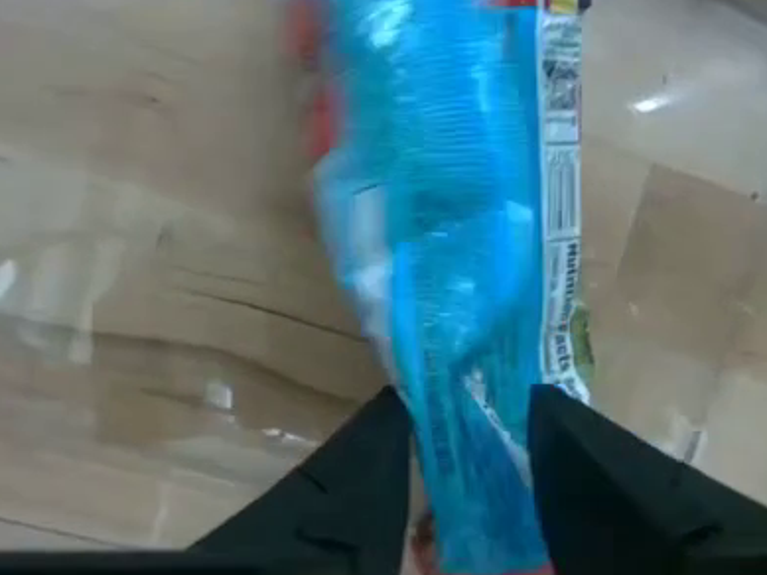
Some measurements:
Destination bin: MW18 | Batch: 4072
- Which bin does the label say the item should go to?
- The item should go to bin MW18.
- How big is the sideways gap from the hand to the bright blue granola bar at <444, 215>, and which way, in centimeters? Use a full sentence.
- To line the gripper up with the bright blue granola bar at <444, 215>, it needs to move 0.7 cm to the left.
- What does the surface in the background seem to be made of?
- Wood, with a glossy finish
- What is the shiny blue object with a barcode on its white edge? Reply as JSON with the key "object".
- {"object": "food package"}
- Up or down in the image to point at the bright blue granola bar at <444, 215>? Use a full sentence.
- The gripper, to aim squarely at the bright blue granola bar at <444, 215>, must move in the image up.
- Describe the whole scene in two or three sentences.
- A shiny blue package with a printed white strip along one edge is between two dark gripper jaws. Patches of red show at its edges, and part of the picture is blurry. Behind it is a light brown, wood-like surface with dark lines and glossy reflections.
- how far forward along the tool axis is the bright blue granola bar at <444, 215> relative to the finger tips
Use centimeters. Use a full sentence.
- Along where the gripper points, the separation between its tips and the bright blue granola bar at <444, 215> is 0.6 cm.
